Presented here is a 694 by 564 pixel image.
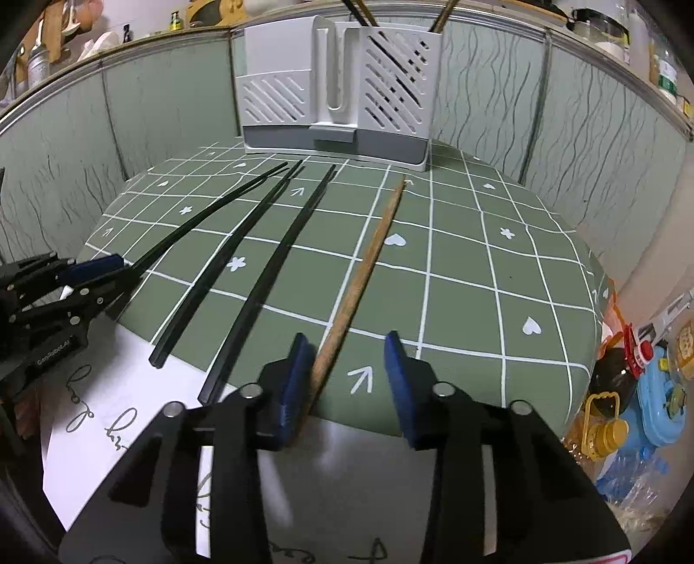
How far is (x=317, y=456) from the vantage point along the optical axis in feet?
0.300

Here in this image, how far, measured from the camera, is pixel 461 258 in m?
0.174

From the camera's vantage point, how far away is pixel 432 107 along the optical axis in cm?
22.2

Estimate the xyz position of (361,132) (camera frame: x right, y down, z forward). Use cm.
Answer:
(2.0, -16.0, 26.5)

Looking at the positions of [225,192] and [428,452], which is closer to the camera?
[428,452]

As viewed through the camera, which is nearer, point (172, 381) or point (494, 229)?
point (172, 381)

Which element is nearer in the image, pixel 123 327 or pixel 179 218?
pixel 123 327

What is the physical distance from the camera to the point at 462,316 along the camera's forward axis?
140 mm

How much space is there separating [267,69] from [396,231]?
26.5cm

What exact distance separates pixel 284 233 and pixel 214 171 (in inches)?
7.09

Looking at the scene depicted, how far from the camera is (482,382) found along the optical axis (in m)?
0.112

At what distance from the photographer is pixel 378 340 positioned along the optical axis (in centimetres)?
13.2

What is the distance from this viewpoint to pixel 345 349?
5.06 inches

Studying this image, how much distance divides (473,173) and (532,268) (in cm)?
17.3

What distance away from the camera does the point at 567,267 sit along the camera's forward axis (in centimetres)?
16.6

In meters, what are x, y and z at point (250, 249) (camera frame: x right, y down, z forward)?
(-0.065, -0.019, 0.176)

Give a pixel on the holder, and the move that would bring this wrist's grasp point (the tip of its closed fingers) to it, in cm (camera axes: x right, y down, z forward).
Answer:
(338, 81), offset (-0.7, -24.8, 10.3)

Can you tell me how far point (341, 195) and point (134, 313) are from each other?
191 mm
